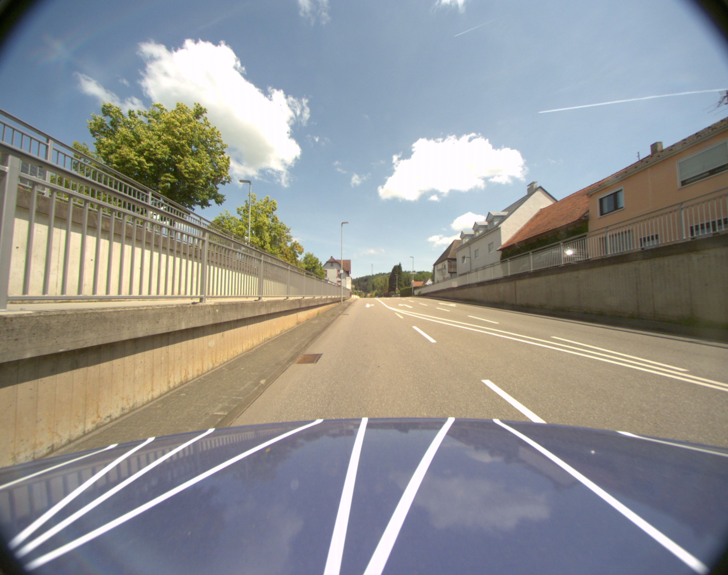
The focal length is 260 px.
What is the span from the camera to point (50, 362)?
2133 millimetres

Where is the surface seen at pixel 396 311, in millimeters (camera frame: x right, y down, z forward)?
(2214, 1511, 18294)

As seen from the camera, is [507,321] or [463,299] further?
[463,299]

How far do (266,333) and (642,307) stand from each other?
12.8 metres

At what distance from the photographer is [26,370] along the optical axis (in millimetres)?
1970

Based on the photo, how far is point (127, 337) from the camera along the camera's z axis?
2.81 metres

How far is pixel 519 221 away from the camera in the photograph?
1212 inches

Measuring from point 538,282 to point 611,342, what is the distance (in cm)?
848

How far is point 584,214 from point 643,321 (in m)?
14.6

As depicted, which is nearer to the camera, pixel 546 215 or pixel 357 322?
pixel 357 322

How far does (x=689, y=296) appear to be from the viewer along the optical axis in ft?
25.6

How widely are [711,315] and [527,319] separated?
5.31 metres

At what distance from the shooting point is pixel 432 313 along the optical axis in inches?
634

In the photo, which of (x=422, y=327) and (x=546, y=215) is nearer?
(x=422, y=327)

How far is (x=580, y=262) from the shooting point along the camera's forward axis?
1182 cm

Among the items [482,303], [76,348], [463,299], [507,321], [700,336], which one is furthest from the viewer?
[463,299]

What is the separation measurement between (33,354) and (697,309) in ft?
44.9

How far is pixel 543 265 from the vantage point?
14.2 metres

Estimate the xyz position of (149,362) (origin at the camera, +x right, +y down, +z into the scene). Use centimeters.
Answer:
(-273, 91, 322)

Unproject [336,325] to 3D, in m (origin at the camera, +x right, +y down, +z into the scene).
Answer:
(-1.32, 1.65, 11.90)

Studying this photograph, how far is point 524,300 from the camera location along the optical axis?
15960mm

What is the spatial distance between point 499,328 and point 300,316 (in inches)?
310

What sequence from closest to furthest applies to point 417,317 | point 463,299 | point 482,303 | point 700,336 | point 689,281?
point 700,336 < point 689,281 < point 417,317 < point 482,303 < point 463,299
